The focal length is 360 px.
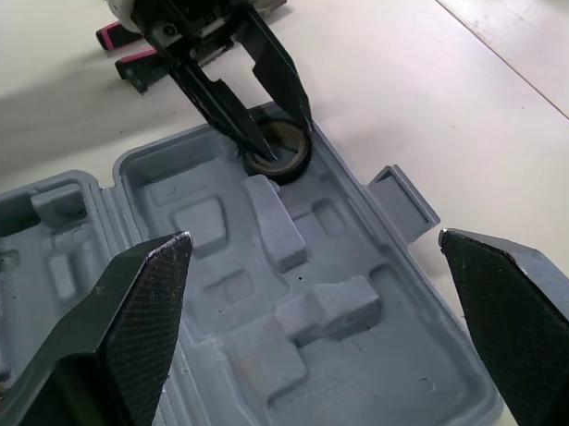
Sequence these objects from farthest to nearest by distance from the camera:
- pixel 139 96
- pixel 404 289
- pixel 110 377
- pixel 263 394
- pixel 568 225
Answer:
pixel 139 96 → pixel 568 225 → pixel 404 289 → pixel 263 394 → pixel 110 377

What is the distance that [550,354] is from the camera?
61 mm

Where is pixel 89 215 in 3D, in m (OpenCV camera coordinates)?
(-0.102, 0.001, 0.190)

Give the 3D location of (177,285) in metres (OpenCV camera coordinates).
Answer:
(-0.027, 0.018, 0.090)

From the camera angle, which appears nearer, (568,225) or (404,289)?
(404,289)

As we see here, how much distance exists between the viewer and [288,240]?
19.1cm

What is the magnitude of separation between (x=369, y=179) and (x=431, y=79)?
0.109 metres

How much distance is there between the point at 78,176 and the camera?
19.7cm

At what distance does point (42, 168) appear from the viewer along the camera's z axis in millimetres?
224

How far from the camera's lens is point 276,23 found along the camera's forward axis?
0.297 m

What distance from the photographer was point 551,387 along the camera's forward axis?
0.061 metres

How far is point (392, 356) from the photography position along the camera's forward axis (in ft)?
0.552

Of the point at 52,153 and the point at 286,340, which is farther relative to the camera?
the point at 52,153

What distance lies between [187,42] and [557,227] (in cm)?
23.2

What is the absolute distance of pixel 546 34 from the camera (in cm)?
30.0

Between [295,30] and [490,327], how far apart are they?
27.8 cm

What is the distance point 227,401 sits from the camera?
0.154 meters

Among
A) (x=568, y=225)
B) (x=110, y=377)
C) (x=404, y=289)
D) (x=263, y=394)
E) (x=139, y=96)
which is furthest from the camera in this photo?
(x=139, y=96)

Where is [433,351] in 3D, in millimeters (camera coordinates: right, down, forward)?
(69, 64, 166)

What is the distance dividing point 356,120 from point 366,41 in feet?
0.291

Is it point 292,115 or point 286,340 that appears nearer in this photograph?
point 286,340

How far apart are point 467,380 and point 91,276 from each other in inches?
7.24
